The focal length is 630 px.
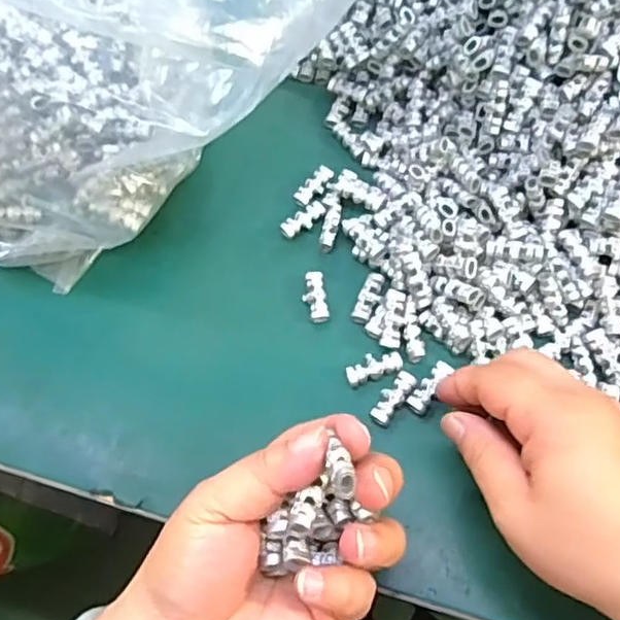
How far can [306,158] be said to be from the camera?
0.41 meters

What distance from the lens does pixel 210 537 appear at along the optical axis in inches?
8.99

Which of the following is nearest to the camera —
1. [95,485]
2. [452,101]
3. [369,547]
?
[369,547]

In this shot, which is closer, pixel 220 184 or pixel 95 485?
pixel 95 485

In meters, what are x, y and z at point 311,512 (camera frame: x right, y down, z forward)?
(0.001, 0.073, 0.227)

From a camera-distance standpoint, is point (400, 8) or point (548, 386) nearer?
point (548, 386)

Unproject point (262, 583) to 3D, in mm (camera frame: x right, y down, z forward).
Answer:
(-19, 107, 248)

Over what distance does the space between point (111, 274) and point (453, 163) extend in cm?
21.6

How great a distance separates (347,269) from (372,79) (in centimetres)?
14.2

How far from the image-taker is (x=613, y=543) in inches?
8.72

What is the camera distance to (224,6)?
13.70 inches

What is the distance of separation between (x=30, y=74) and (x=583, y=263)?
0.33m

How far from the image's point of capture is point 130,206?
35.6 cm

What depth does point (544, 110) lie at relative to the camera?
1.160 ft

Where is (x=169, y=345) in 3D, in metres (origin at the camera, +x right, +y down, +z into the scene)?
(-0.080, 0.020, 0.356)

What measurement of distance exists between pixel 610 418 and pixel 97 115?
306 millimetres

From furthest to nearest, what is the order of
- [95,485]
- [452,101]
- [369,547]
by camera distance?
[452,101], [95,485], [369,547]

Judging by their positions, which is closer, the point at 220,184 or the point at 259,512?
the point at 259,512

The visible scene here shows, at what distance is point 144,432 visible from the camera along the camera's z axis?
1.093 ft

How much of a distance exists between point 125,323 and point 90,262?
0.05 metres

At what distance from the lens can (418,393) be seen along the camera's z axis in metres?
0.33

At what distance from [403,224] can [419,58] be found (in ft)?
0.38

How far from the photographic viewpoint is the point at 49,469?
32.3 centimetres
